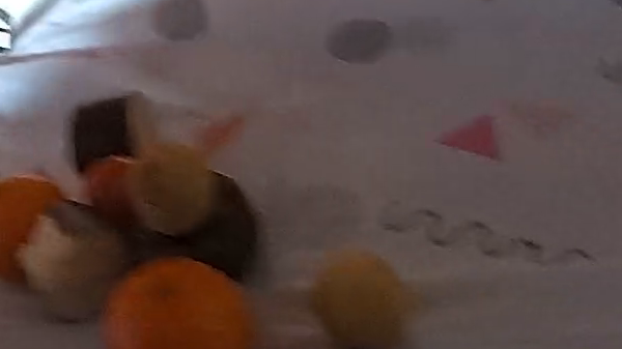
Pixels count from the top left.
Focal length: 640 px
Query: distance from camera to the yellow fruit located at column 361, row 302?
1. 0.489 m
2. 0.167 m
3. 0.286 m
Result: 2. 0.167 m
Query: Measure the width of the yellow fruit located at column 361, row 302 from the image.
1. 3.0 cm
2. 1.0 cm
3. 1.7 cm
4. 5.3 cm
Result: 1. 3.0 cm
